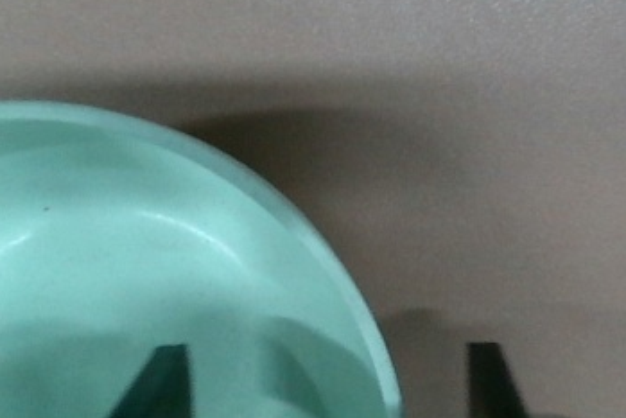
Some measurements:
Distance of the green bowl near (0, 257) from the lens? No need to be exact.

16cm

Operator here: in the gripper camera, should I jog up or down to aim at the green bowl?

up

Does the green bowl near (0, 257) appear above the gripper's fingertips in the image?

yes

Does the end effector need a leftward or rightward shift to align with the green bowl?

left

